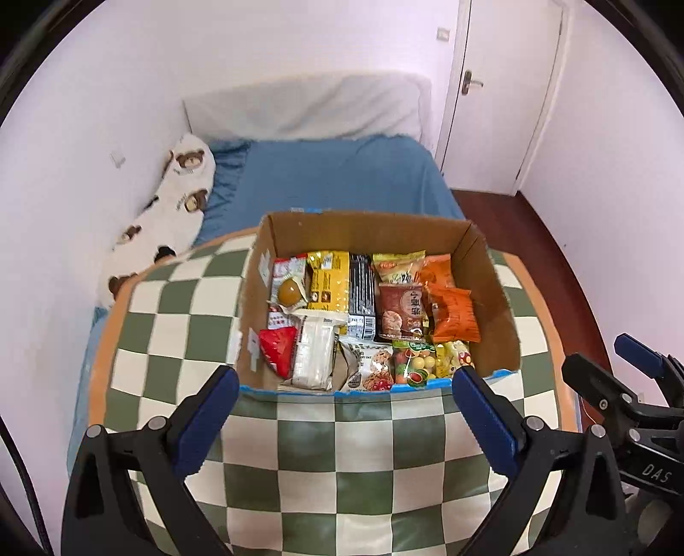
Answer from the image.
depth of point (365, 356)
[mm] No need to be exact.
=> Seen from the camera, point (365, 356) lies at a depth of 334mm.
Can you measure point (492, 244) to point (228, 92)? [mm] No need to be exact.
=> Going straight from point (492, 244) to point (228, 92) covers 2021mm.
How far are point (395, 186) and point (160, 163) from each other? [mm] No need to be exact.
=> Point (395, 186) and point (160, 163) sit about 1301mm from each other.
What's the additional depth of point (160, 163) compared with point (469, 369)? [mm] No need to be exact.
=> In this image, point (160, 163) is behind point (469, 369) by roughly 974mm.
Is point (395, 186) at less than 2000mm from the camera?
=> yes
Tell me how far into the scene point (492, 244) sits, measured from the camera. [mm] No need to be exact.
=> The estimated depth of point (492, 244) from the camera is 1598mm.
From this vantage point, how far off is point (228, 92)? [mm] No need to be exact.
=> The distance between the lens and point (228, 92) is 1167mm.
